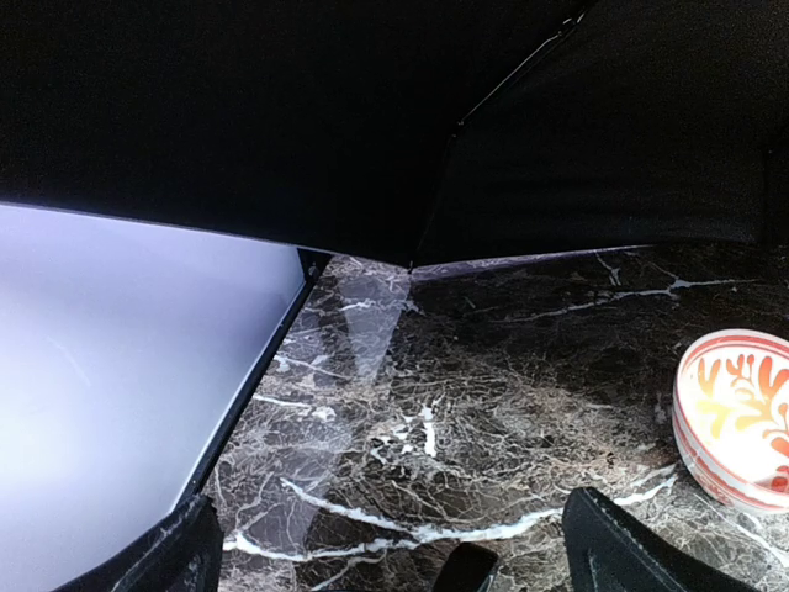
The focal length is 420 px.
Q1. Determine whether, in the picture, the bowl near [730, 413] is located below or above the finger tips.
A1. Above.

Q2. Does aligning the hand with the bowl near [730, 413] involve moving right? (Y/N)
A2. Y.

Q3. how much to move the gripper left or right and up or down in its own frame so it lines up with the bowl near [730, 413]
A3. 20.1 cm right, 5.0 cm down.

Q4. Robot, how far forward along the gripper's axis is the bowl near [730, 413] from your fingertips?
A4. About 8.0 cm.

